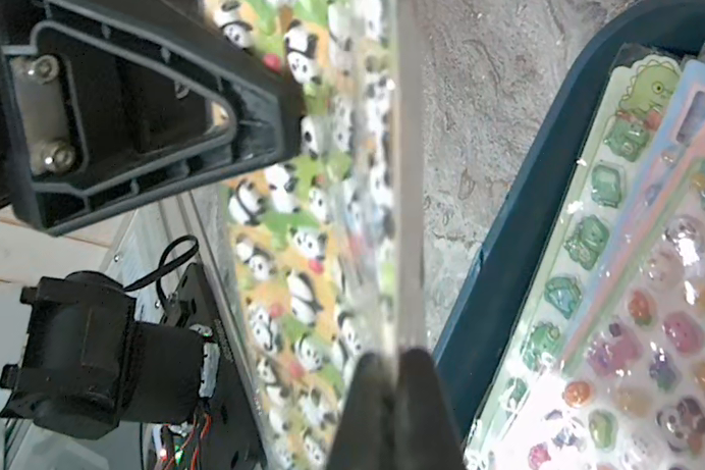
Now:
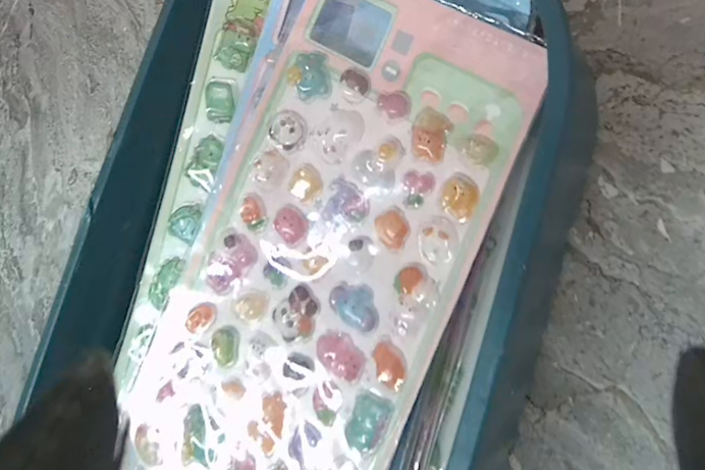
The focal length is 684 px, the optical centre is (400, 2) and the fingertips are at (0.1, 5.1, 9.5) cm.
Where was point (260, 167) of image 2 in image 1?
[653, 265]
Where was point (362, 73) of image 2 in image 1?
out of view
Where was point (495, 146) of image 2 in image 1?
out of view
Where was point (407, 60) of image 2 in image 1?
out of view
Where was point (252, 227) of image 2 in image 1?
[640, 322]
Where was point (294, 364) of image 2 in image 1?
out of view
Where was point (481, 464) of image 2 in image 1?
out of view
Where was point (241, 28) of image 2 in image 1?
[636, 118]
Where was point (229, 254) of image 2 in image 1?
[613, 341]
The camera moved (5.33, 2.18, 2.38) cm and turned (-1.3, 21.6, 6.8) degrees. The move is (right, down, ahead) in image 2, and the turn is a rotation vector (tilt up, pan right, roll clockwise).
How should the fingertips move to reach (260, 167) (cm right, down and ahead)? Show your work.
Same point in image 1: (653, 265)
Lens distortion: small
With the camera's turn undone = (653, 265) rotated by (1.3, -21.6, -6.8) degrees = (410, 215)
Shift in x = 410 − 260 = 150 px
Pixels from centre = 410 − 400 = 10 px
Depth = (focal length × move right − pixels from centre × move ahead) / shift = (684 × 5.33 − 10 × 2.38) / 150 = (3645.72 − 23.8) / 150 = 3621.92 / 150 = 24.1 cm
Right of the camera ≈ -4.9 cm
Down from the camera ≈ 5.4 cm
From the fingertips = (right, down, depth) − fingertips = (-4.9, 5.4, 24.1) − (0.1, 5.1, 9.5) = (-5.0, 0.3, 14.6) cm
Would the fingertips close on that exact spot? no
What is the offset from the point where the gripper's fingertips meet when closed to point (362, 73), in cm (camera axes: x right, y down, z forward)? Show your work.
Same point in image 1: out of view, so can't triangulate
Depth by eye ≈ 22.8 cm
Right of the camera ≈ -1.3 cm
Down from the camera ≈ 2.2 cm
From the fingertips = (right, down, depth) − fingertips = (-1.3, 2.2, 22.8) − (0.1, 5.1, 9.5) = (-1.4, -2.9, 13.3) cm
Would the fingertips close on that exact spot? no
